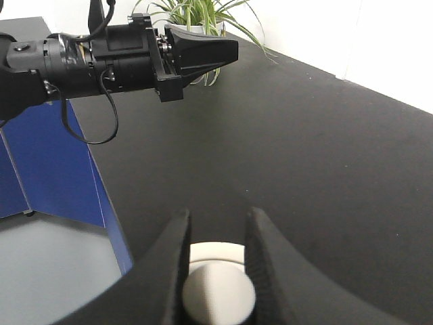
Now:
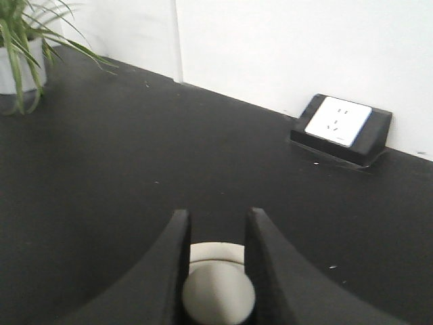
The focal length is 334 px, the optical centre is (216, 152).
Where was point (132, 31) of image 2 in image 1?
[301, 24]
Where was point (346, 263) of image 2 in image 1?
out of view
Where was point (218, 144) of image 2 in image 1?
[396, 144]
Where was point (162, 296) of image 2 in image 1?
on the gripper
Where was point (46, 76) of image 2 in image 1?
hidden
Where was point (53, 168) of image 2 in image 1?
[243, 134]
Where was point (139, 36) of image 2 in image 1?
[307, 29]
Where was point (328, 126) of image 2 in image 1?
out of view
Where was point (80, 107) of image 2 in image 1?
[251, 87]
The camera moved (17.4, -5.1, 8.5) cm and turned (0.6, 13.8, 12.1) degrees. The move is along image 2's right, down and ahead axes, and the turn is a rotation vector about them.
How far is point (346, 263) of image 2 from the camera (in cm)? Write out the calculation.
In image 1: out of view, so can't triangulate
Depth ≈ 39.8 cm
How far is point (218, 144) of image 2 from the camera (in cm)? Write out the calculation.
In image 1: (396, 144)
Lens distortion: small
Corrected for the turn = (396, 144) rotated by (-0.6, -13.8, -12.1) degrees = (298, 122)
Disparity in x = 298 - 218 = 80 px
Pixels from centre = 298 - 216 = 82 px
Depth = (focal length * move right - pixels from centre * move ahead) / disparity = (334 * 17.4 - 82 * 8.5) / 80 = (5811.6 - 697) / 80 = 5114.6 / 80 = 63.9 cm
